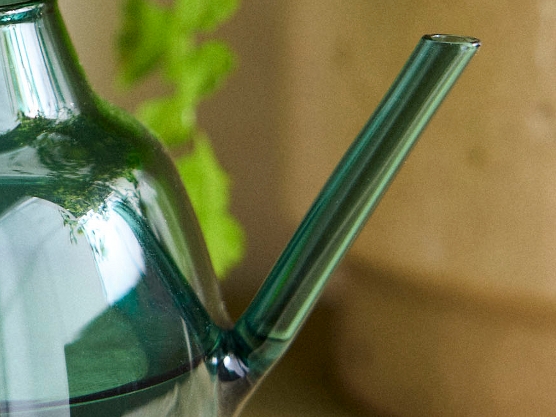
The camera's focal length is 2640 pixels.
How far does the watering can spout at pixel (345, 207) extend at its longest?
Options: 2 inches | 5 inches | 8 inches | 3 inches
3 inches
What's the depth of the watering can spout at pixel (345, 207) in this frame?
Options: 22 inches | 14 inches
22 inches
